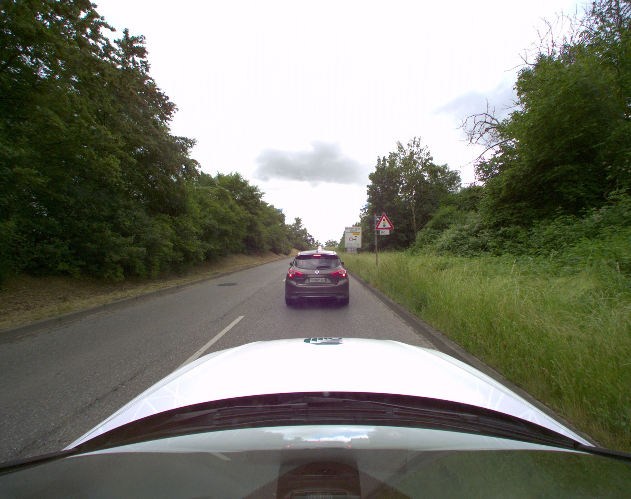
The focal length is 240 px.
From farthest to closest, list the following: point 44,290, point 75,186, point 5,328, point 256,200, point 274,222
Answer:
point 274,222
point 256,200
point 75,186
point 44,290
point 5,328

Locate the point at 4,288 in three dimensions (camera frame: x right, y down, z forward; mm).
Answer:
(-7806, 992, 5842)

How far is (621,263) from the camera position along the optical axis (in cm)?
545

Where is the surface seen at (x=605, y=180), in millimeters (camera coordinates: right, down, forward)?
(12095, -2836, 9999)

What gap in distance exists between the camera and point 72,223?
7.53 m

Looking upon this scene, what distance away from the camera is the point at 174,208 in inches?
489

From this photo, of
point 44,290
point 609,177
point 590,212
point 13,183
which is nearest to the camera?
point 13,183

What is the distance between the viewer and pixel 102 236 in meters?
8.05

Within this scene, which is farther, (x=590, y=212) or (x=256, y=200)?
(x=256, y=200)

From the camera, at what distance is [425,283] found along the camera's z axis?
5097mm

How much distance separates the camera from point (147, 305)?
6566 millimetres

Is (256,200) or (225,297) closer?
(225,297)

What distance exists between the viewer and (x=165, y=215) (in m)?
11.7

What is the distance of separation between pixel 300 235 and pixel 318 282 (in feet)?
240

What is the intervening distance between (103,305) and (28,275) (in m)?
2.82

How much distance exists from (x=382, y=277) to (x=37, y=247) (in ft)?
34.9

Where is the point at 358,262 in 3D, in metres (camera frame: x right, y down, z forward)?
(2.25, 0.83, 13.71)

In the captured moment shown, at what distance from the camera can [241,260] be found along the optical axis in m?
22.8

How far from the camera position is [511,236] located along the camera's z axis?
1219cm

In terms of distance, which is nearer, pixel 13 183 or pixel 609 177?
pixel 13 183

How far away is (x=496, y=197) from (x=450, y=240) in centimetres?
343

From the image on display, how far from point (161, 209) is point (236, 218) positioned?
5.21 metres

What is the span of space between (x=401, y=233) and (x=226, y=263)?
827 inches
